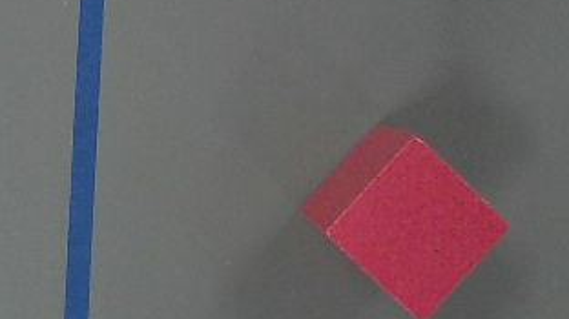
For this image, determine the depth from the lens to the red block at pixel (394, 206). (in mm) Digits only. 311
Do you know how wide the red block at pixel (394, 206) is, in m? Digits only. 0.063
